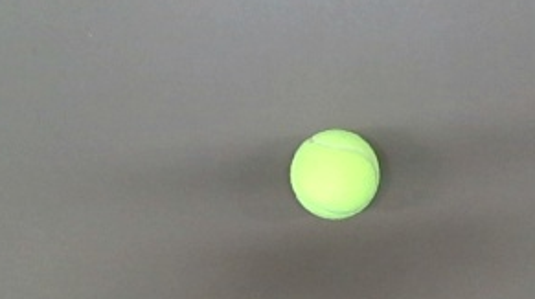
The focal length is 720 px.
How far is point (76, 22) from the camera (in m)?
0.547
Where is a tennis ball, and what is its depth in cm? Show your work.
Location: (335, 175)
Opposite edges: (289, 174), (379, 174)
Span in pixels = 379 - 289 = 90 px
Actual span: about 6.2 cm
Distance from the camera = focal length * actual span / span in pixels = 720 * 6.2 / 90 = 49.6 cm
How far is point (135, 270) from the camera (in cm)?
58.2
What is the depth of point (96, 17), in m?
0.546
